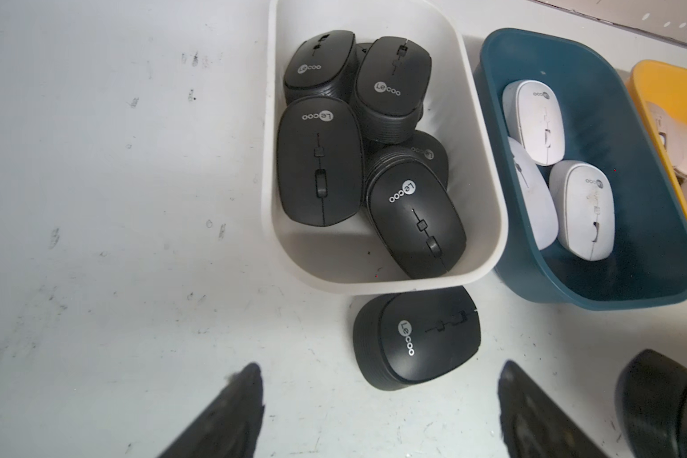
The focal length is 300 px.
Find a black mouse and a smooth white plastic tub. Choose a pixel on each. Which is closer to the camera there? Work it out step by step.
Black mouse: at (418, 332), depth ≈ 20.0 cm
Smooth white plastic tub: at (391, 14), depth ≈ 28.4 cm
Compare the depths: 20.0 < 28.4
Closer: black mouse
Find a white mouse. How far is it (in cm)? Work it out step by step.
Location: (530, 105)
Edges: (524, 80), (545, 165)
Span in the image = √((545 − 524)² + (165 − 80)²) = 88 px
Physical span ≈ 8.7 cm
Distance from the camera = focal length × physical span / span in the image = 300 × 8.7 / 88 = 29.7 cm
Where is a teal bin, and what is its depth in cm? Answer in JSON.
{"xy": [649, 273], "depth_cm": 26.1}
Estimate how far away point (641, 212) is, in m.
0.278
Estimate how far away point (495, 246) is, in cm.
20.0
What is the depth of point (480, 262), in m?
0.198
